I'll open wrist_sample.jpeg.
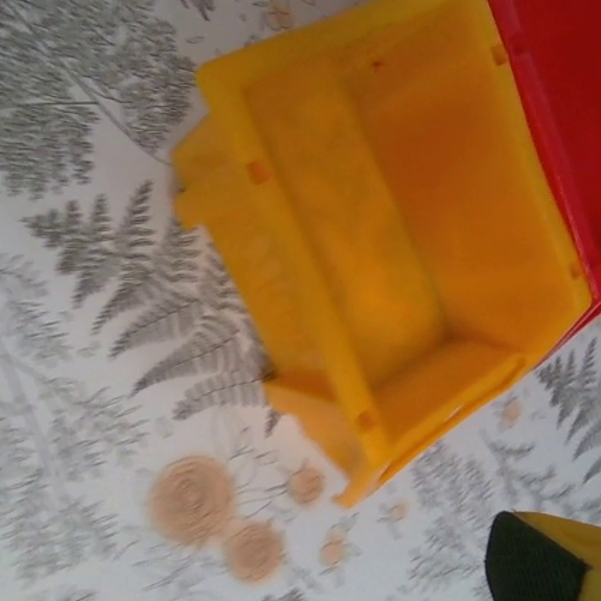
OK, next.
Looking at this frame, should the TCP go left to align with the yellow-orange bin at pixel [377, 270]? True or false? False
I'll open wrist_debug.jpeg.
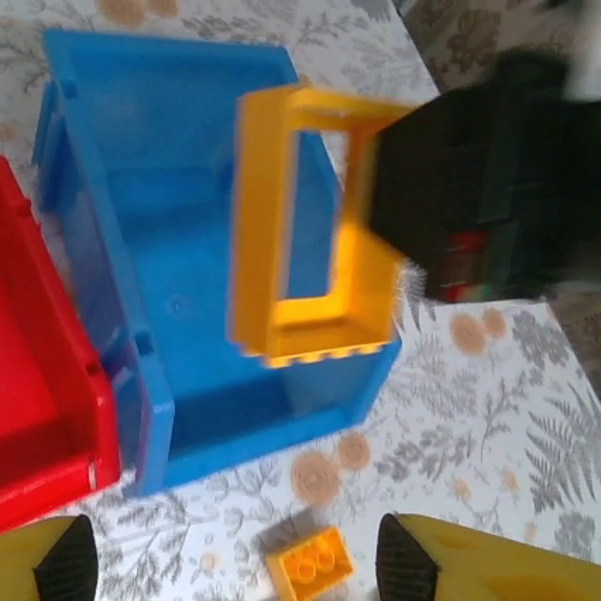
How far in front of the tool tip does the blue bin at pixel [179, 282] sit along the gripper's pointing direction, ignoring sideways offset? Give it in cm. 29.8
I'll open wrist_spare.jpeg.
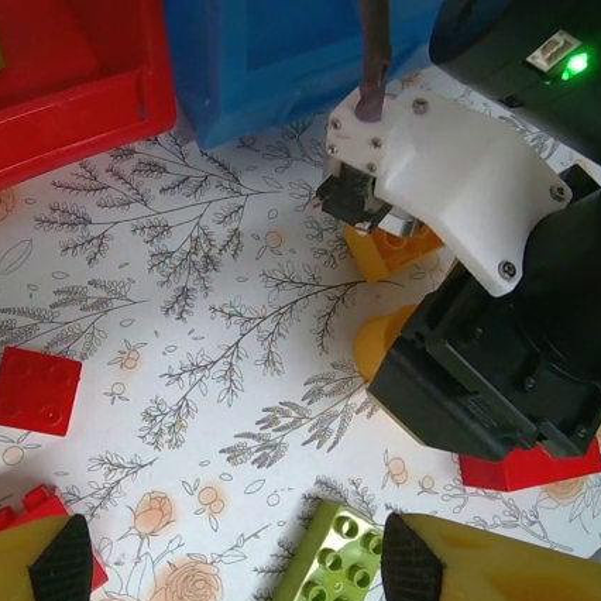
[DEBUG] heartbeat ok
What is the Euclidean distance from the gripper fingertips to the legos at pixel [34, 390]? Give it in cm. 14.9
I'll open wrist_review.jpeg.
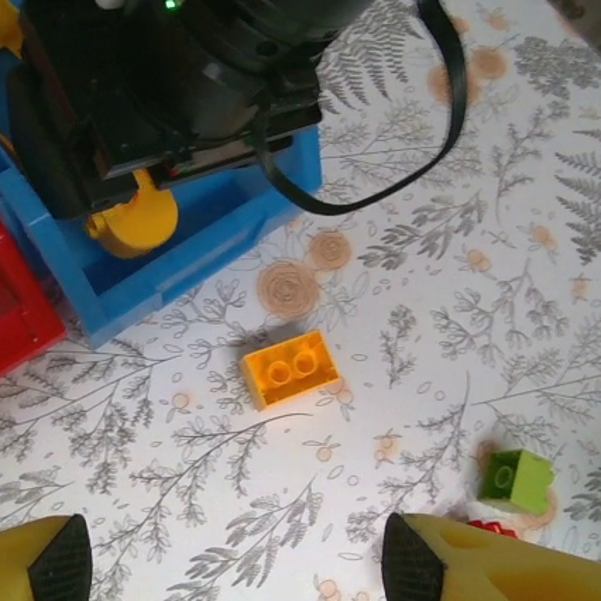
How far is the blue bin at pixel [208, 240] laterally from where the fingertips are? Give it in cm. left by 1.2
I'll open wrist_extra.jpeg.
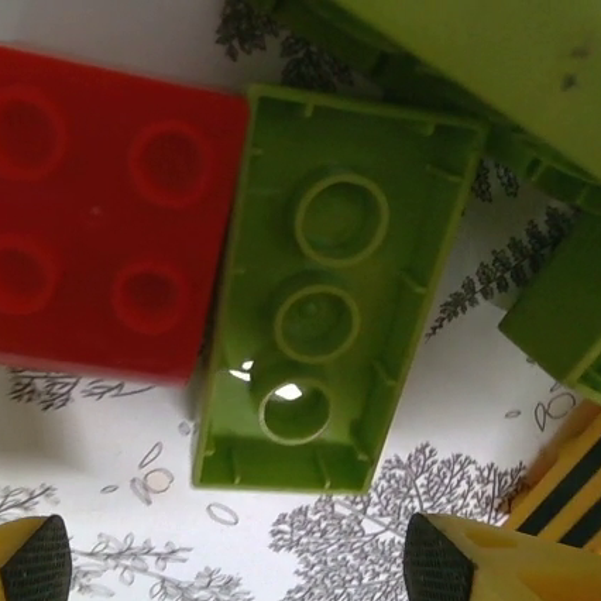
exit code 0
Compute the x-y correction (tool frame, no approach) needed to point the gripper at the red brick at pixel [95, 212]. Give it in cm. left by 1.7; up by 5.7
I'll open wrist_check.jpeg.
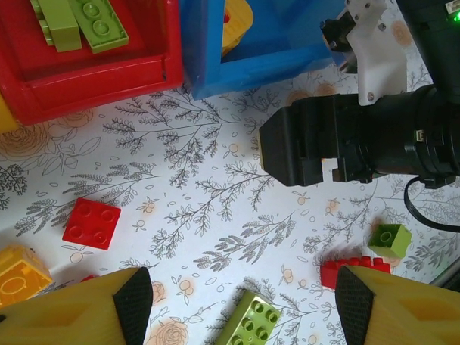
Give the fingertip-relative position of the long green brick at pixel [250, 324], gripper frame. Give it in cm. right by 0.9; down by 14.9; forward by 9.6
